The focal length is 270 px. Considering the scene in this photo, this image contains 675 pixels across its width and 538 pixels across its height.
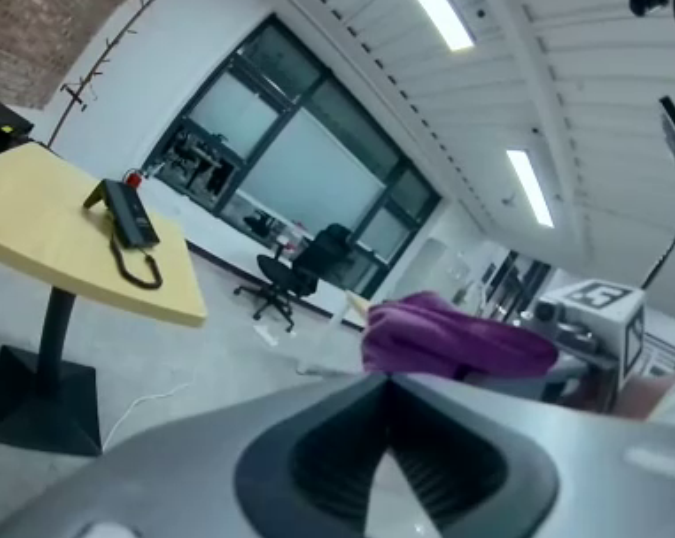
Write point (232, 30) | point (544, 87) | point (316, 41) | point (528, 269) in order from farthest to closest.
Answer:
point (528, 269)
point (316, 41)
point (232, 30)
point (544, 87)

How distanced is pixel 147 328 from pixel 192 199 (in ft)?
5.856

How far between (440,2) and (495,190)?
271.6cm

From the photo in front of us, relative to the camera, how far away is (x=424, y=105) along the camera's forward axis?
258.9 cm

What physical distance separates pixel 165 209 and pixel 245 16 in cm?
206.8

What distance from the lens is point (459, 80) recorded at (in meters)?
1.893

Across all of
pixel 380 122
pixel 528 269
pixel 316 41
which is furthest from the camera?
pixel 528 269

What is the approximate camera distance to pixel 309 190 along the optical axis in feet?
10.526

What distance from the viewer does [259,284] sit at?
3.105 metres

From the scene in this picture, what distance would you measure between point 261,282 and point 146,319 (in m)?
1.688

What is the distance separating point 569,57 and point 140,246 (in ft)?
7.573

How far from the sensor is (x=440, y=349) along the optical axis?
0.457 feet

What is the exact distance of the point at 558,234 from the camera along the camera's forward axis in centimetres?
282.4

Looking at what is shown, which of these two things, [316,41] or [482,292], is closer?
[316,41]

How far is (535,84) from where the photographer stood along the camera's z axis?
120.6 centimetres

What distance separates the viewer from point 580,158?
159.3 centimetres

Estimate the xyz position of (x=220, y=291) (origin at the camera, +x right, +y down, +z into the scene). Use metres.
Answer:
(-1.064, 0.207, 2.396)

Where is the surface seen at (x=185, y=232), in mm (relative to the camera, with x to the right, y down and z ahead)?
(-1608, -359, 2675)

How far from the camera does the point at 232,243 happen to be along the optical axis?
2.928 meters

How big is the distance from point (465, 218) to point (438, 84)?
239.8 cm

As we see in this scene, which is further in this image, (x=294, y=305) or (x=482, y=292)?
(x=482, y=292)

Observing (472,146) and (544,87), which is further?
(472,146)

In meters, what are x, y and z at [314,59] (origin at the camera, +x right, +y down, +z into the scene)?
(-0.346, -2.416, 2.602)
